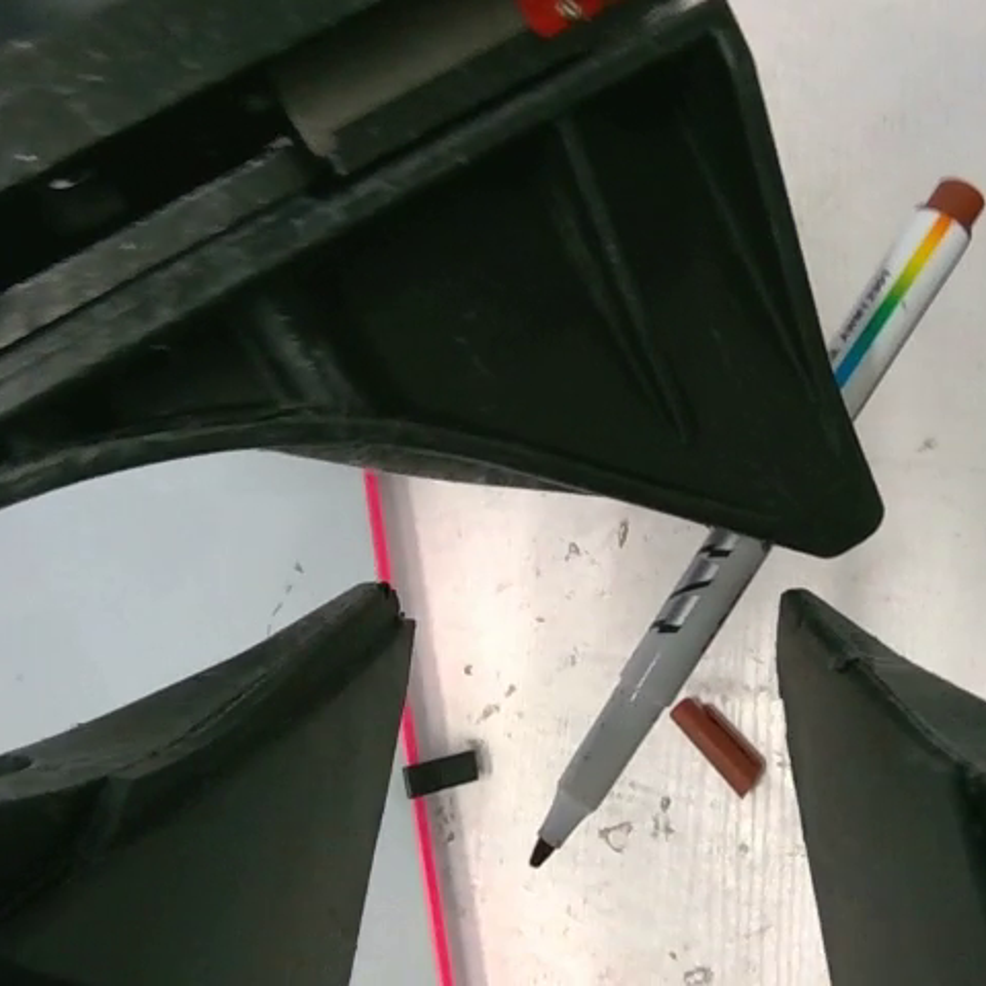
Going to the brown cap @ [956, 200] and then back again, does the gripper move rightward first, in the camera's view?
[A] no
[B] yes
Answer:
B
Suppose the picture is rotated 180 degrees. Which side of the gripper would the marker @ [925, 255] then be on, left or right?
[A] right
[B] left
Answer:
B
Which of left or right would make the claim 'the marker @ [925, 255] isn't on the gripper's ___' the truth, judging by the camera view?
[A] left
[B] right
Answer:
A
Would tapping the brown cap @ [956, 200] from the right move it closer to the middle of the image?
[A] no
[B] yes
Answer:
B
